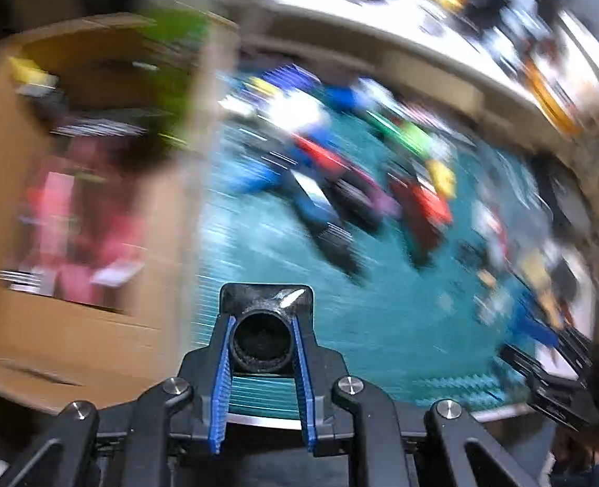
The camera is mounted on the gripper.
measured depth of the green cutting mat at (397, 320): 37 centimeters.
which nearer point (507, 102) or the small black bottle at (266, 297): The small black bottle at (266, 297).
distant one of point (317, 16), point (257, 342): Point (317, 16).
measured depth of point (44, 85): 26 centimeters.
point (218, 188) distance from viewpoint: 36 centimeters.
deeper of point (215, 248) and point (367, 91): Point (367, 91).
